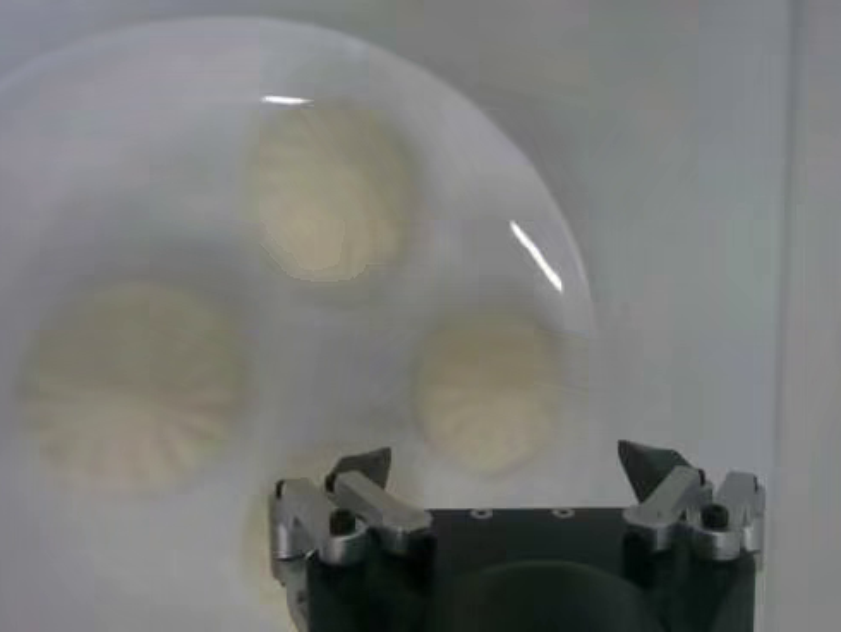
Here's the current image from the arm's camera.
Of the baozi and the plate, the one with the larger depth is the baozi.
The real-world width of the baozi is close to 8.2 centimeters.
